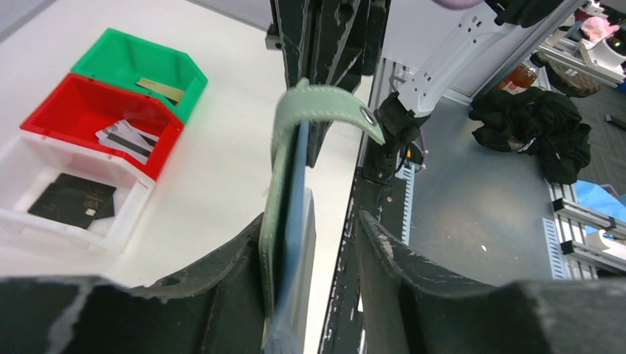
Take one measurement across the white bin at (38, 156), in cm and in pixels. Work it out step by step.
True size ≈ 14.8 cm
Edge pixels: (57, 248), (82, 147)
Size in pixels = √((82 - 57)² + (248 - 147)²) = 104 px
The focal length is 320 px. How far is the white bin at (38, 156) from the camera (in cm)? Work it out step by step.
Distance from the camera = focal length · true size / size in pixels = 320 · 14.8 / 104 = 45.5 cm
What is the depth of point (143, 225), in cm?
49.3
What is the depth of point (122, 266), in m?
0.457
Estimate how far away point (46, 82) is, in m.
0.564
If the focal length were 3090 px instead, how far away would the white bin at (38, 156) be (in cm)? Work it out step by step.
Distance from the camera = focal length · true size / size in pixels = 3090 · 14.8 / 104 = 439.7 cm
